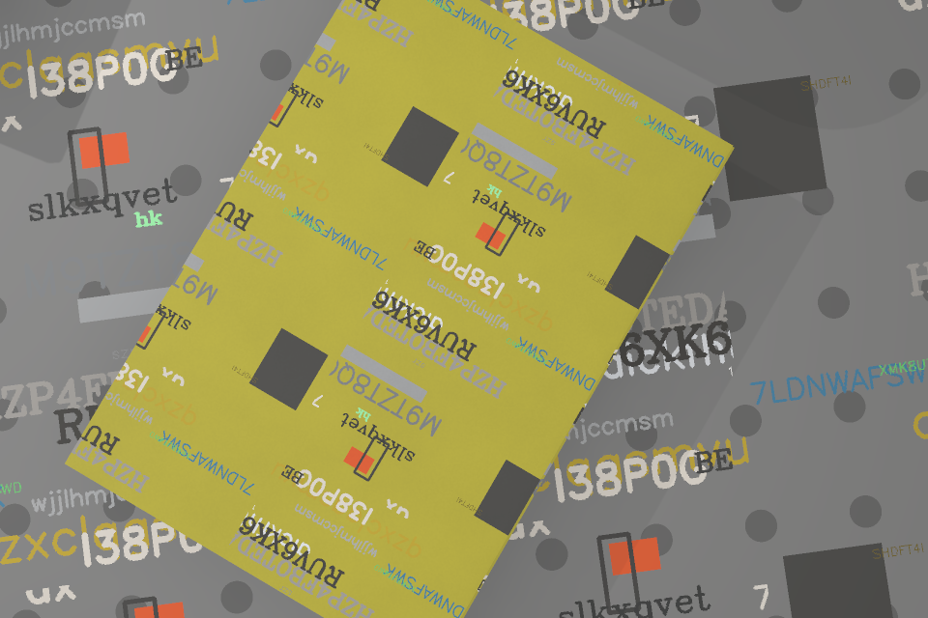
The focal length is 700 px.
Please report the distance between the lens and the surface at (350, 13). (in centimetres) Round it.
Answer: 24 cm
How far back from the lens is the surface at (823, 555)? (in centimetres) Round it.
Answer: 25 cm
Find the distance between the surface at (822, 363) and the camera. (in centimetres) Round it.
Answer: 25 cm
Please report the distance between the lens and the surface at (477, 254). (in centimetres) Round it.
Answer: 23 cm
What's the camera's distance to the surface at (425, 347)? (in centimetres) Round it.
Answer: 23 cm
